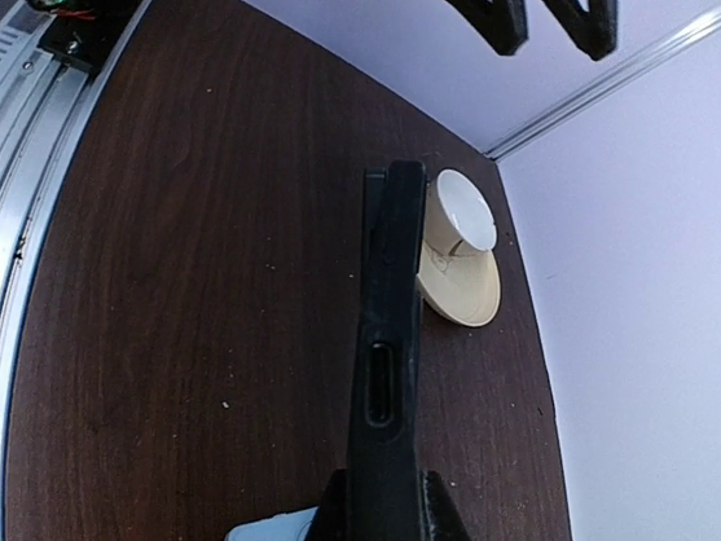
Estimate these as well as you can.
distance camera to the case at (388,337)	88 millimetres
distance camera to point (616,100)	707 millimetres
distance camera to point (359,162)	538 millimetres
